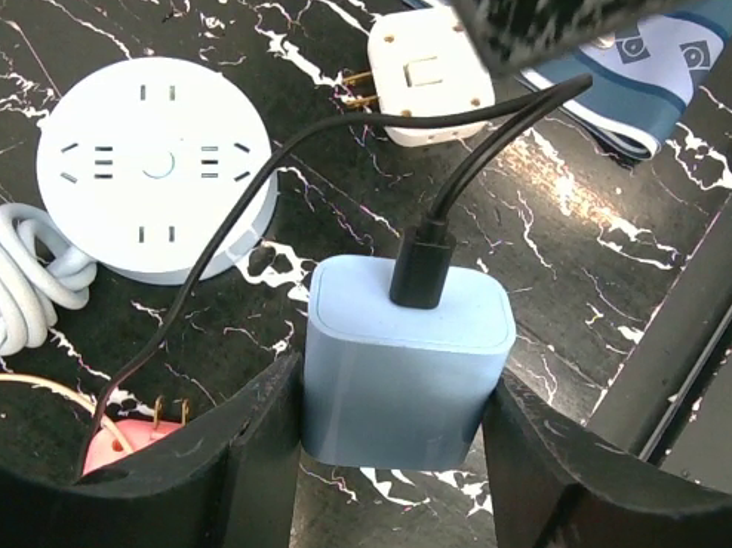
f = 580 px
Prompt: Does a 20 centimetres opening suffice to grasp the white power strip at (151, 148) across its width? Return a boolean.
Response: True

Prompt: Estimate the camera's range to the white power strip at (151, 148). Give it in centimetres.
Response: 25.5 centimetres

